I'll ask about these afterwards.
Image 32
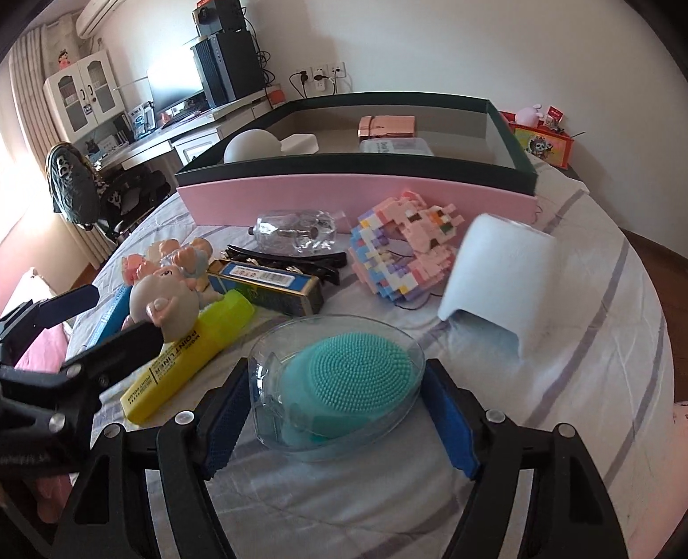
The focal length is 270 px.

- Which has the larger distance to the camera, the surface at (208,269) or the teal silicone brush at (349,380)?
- It would be the surface at (208,269).
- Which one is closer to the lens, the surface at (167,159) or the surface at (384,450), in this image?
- Pretty sure it's the surface at (384,450).
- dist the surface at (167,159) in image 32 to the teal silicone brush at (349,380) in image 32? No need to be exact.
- roughly 244 centimetres
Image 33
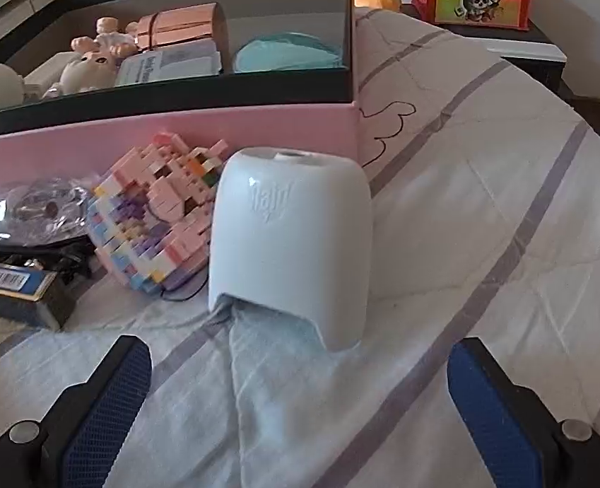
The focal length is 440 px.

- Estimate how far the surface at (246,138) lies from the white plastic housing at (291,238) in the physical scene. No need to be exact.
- The distance is about 6 centimetres.
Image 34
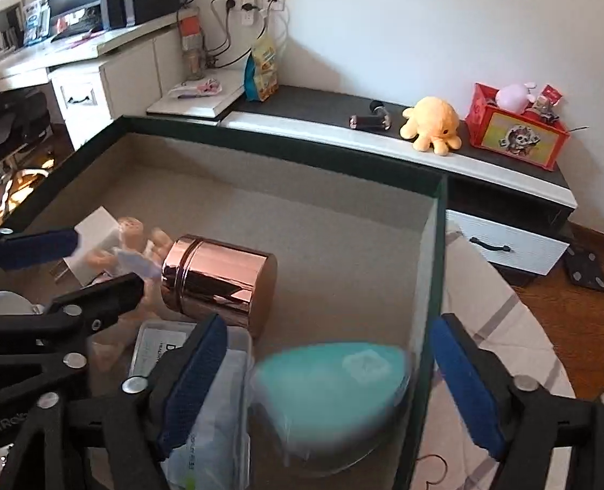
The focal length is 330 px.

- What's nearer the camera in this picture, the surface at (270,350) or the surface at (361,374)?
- That's the surface at (361,374).
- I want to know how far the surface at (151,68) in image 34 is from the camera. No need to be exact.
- I'd say 95 centimetres.
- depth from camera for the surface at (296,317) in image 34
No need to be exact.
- The surface at (296,317) in image 34 sits about 19 centimetres away.
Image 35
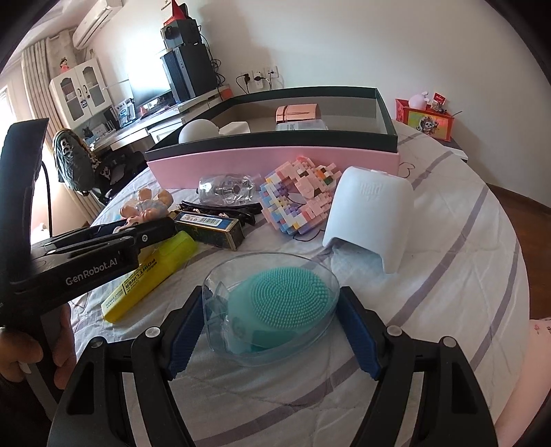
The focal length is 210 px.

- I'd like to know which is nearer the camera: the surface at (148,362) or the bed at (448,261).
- Pretty sure it's the surface at (148,362).
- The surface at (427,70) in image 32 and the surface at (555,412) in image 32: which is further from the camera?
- The surface at (427,70) in image 32, I'd say.
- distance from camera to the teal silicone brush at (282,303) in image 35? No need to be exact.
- Roughly 9 centimetres.
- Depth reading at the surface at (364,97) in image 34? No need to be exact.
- It's roughly 113 centimetres from the lens.
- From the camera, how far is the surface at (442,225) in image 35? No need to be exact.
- It's roughly 13 centimetres from the lens.
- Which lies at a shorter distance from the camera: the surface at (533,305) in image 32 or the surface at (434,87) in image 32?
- That would be the surface at (533,305) in image 32.
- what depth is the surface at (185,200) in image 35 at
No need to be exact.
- Close to 22 centimetres.
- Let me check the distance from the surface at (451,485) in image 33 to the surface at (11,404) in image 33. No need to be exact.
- It comes to 15 centimetres.
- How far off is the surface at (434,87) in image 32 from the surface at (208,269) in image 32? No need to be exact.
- Roughly 132 centimetres.
